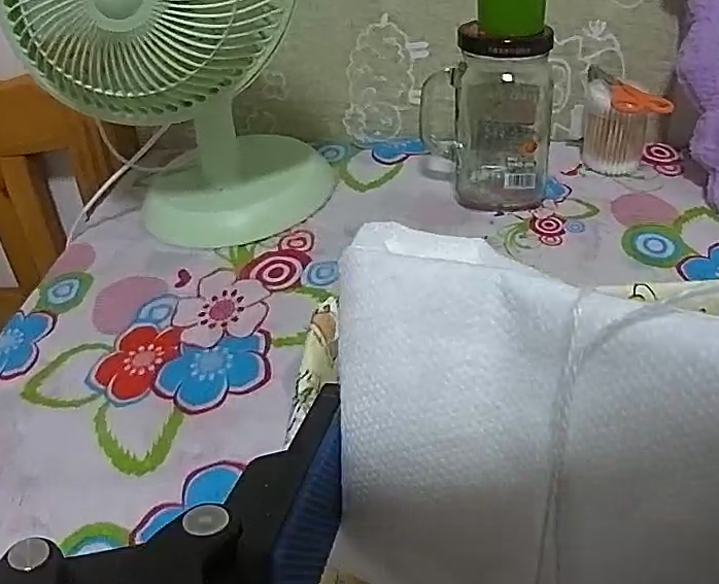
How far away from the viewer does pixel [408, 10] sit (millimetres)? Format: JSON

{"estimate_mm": 538}

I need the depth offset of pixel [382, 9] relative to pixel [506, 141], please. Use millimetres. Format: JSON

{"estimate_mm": 92}

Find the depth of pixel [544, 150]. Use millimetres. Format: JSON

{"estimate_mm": 459}

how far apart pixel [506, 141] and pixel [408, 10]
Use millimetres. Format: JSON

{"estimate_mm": 184}

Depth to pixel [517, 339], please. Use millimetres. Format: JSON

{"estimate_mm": 85}

